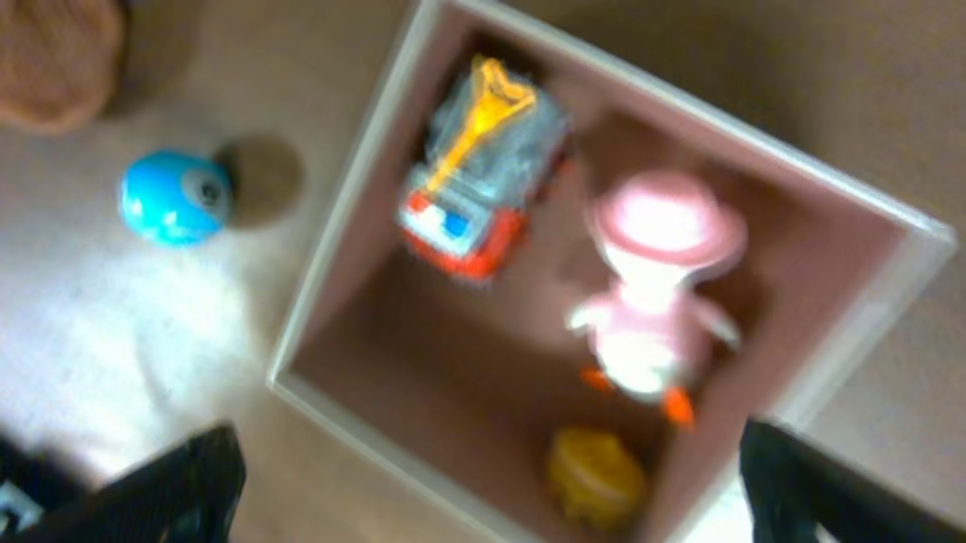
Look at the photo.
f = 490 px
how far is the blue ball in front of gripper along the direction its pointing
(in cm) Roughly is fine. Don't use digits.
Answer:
Twenty centimetres
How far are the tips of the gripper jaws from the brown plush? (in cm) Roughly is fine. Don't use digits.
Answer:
Thirty-six centimetres
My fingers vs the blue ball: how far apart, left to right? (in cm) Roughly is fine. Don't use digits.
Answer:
Left eighteen centimetres
